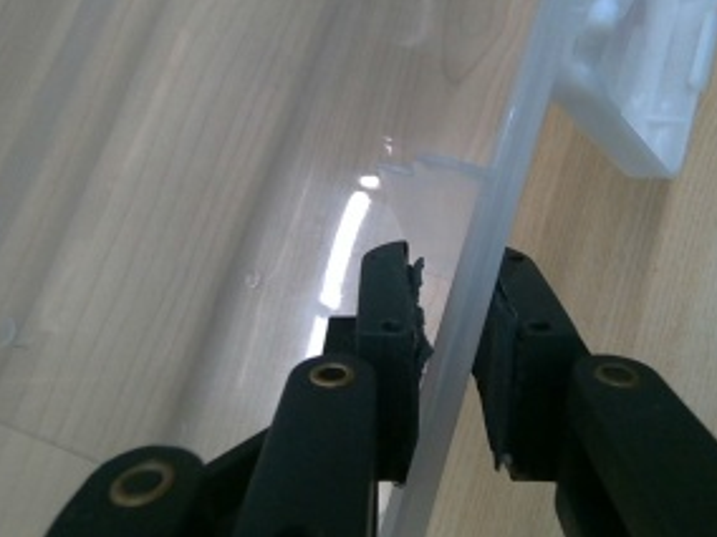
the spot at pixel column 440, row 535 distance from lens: 16.5 cm
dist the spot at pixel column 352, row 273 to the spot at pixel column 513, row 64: 9.2 cm
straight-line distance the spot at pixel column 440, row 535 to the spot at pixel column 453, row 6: 17.8 cm
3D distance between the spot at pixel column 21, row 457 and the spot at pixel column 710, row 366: 22.3 cm
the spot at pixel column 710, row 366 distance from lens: 15.9 cm
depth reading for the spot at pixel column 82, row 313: 19.5 cm
